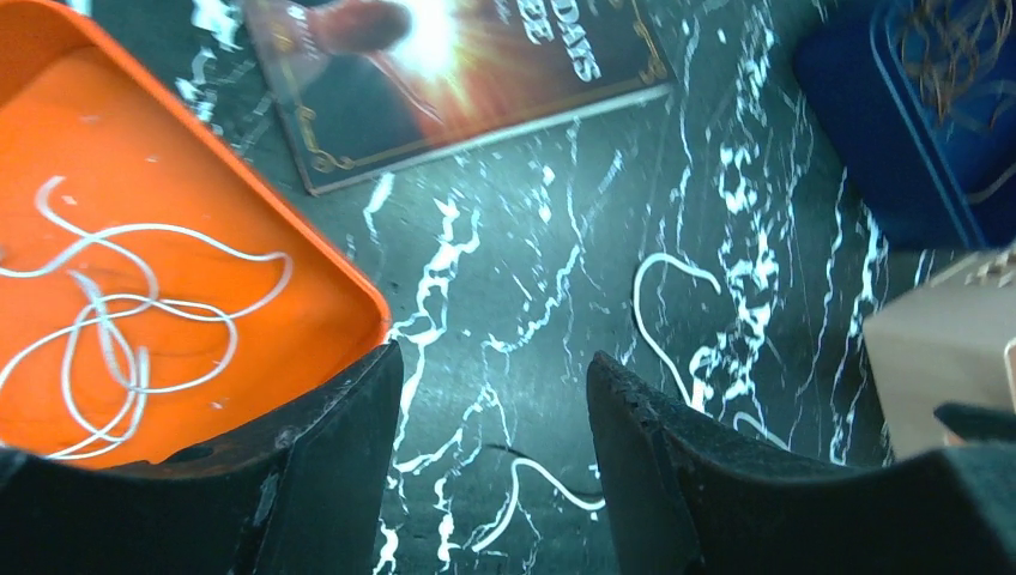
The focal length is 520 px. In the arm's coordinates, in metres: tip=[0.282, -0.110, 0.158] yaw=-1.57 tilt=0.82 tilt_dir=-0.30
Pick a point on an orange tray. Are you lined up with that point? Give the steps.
Orange tray: pixel (96, 128)
Spot straight below the gripper: (416, 298)
Gap right in the picture ~ -0.144 m
Gap up in the picture ~ 0.083 m
Picture right, in the arm's axes = (cos(yaw), sin(yaw)) = (cos(-1.57), sin(-1.57)) = (0.001, -1.000)
Picture up, in the arm's axes = (-sin(yaw), cos(yaw)) = (1.000, 0.001)
Move = gap right * picture right + gap up * picture up = -0.144 * (0.001, -1.000) + 0.083 * (1.000, 0.001) = (0.083, 0.144) m
Goal = tip + move = (0.282, -0.110) + (0.083, 0.144) = (0.365, 0.034) m
Length of the move = sqrt(0.083**2 + 0.144**2) = 0.166 m
Lined up (within 0.02 m)? 0.166 >= 0.02, so no
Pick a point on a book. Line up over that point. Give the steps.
Book: pixel (411, 78)
Spot straight below the gripper: (416, 298)
Gap right in the picture ~ -0.003 m
Gap up in the picture ~ 0.113 m
Picture right, in the arm's axes = (cos(yaw), sin(yaw)) = (cos(-1.57), sin(-1.57)) = (0.001, -1.000)
Picture up, in the arm's axes = (-sin(yaw), cos(yaw)) = (1.000, 0.001)
Move = gap right * picture right + gap up * picture up = -0.003 * (0.001, -1.000) + 0.113 * (1.000, 0.001) = (0.113, 0.003) m
Goal = tip + move = (0.282, -0.110) + (0.113, 0.003) = (0.395, -0.107) m
Length of the move = sqrt(0.113**2 + 0.003**2) = 0.113 m
Lined up before the move (within 0.02 m)? 0.113 >= 0.02, so no
